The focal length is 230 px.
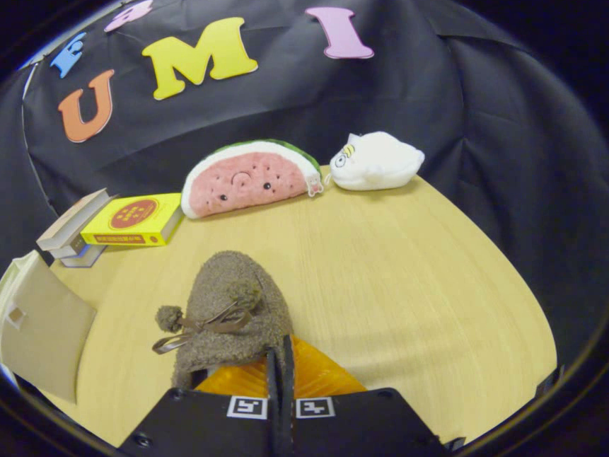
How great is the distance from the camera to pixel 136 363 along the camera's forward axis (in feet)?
0.62

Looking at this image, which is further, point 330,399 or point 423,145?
point 423,145

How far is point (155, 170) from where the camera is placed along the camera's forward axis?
0.66 m

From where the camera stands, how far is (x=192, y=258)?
0.37m

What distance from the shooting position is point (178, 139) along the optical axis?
61.7 cm

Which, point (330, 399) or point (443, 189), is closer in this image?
point (330, 399)

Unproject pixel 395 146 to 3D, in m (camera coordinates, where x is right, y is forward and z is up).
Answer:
(0.188, 0.413, 0.194)

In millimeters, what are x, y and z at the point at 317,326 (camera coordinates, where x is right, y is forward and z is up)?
(17, 246, -132)

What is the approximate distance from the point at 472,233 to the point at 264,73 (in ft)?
2.37

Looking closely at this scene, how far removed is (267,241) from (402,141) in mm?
660

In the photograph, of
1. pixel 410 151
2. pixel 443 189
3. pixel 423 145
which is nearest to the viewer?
pixel 410 151

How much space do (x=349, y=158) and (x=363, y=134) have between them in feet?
1.17

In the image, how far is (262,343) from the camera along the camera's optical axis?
0.11m

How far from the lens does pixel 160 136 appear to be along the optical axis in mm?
593

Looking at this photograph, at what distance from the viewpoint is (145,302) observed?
28.7 centimetres

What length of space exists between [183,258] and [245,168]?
233mm

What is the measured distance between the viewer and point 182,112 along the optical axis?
22.23 inches
